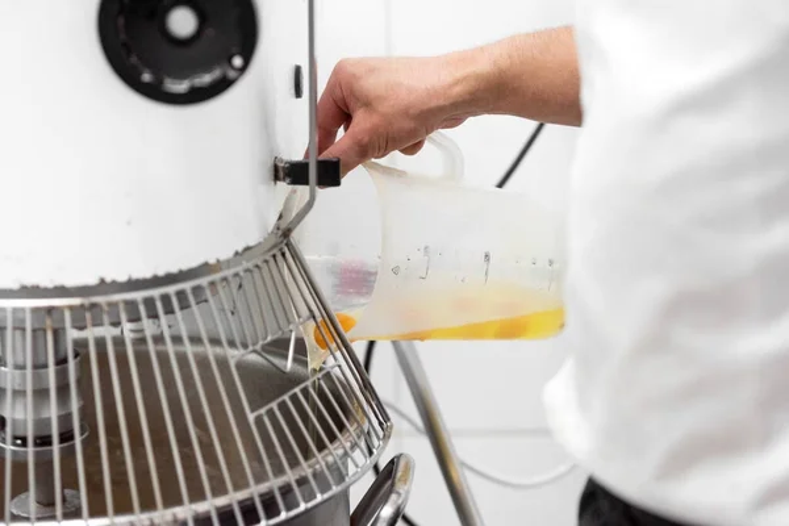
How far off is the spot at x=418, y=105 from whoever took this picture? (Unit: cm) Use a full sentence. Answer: The z-distance from the camera to the spot at x=418, y=105 is 103.4 centimeters.
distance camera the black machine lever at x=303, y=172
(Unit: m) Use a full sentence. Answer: The camera is separated from the black machine lever at x=303, y=172 by 0.870 meters.
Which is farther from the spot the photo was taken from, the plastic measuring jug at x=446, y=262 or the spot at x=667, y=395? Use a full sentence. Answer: In this photo, of the plastic measuring jug at x=446, y=262 and the spot at x=667, y=395, the more distant one is the plastic measuring jug at x=446, y=262.
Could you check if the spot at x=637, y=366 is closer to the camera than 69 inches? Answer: yes
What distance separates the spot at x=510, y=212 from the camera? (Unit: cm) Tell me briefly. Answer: The spot at x=510, y=212 is at a depth of 112.0 centimeters.
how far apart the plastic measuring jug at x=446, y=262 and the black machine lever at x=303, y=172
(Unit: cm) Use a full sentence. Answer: The real-world distance between the plastic measuring jug at x=446, y=262 and the black machine lever at x=303, y=172 is approximately 25.9 centimeters.
